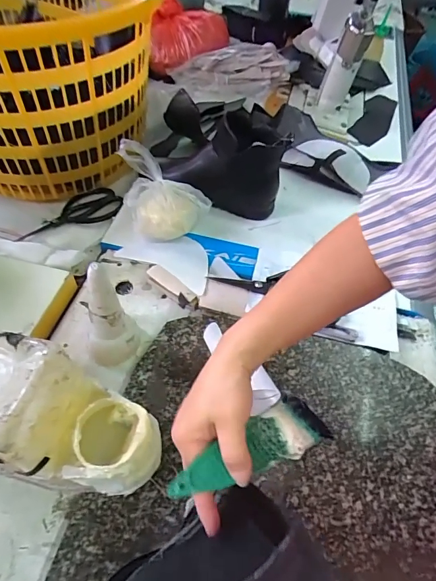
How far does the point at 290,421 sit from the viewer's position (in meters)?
0.32

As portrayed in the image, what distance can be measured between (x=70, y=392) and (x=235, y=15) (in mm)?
1195

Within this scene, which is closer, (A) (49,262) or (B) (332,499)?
(B) (332,499)

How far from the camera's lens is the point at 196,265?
58.7 centimetres

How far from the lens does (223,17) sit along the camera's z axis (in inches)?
43.54

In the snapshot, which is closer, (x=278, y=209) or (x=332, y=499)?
(x=332, y=499)

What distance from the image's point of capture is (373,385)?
477 millimetres

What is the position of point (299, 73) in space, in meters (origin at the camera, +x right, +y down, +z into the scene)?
(0.193, -0.515, 0.922)

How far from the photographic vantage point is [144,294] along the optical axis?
570 millimetres

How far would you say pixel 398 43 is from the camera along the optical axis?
116.1 centimetres

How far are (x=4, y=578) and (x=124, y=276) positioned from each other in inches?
14.64

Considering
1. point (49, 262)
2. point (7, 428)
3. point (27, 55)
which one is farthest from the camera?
point (49, 262)

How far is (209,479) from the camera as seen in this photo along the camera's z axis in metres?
0.29

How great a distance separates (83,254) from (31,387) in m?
0.32

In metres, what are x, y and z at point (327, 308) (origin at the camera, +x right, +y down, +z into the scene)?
(0.092, 0.015, 0.329)

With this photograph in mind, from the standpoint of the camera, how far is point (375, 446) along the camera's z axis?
0.43 metres

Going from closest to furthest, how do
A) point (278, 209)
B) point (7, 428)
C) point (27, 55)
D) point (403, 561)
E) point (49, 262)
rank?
point (7, 428) < point (403, 561) < point (27, 55) < point (49, 262) < point (278, 209)

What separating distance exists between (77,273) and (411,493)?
0.53 metres

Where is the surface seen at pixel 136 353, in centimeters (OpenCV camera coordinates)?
(-10.7, 8.2, 50.5)

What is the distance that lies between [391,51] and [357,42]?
49.1 cm

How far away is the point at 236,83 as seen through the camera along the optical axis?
3.036ft

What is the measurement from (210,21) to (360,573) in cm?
120.5

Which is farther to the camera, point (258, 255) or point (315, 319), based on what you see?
point (258, 255)
